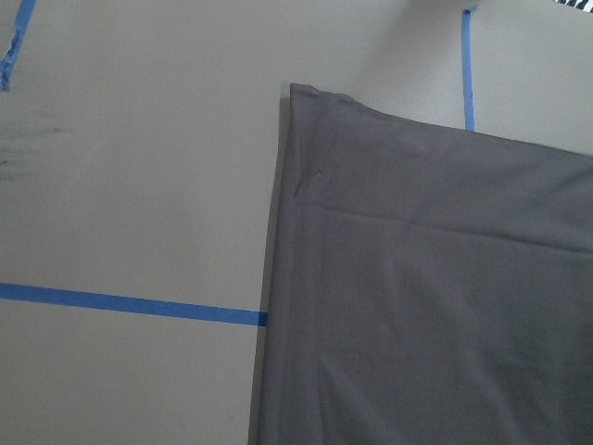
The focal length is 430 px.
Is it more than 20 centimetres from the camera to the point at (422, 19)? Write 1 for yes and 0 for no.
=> 1
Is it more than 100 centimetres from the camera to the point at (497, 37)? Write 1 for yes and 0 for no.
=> 0
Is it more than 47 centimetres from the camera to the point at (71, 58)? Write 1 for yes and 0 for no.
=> 0
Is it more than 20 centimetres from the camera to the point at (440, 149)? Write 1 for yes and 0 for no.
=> 1
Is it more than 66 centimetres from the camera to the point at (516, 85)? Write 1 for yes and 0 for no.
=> 0
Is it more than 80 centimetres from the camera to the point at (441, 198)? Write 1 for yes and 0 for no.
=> 0
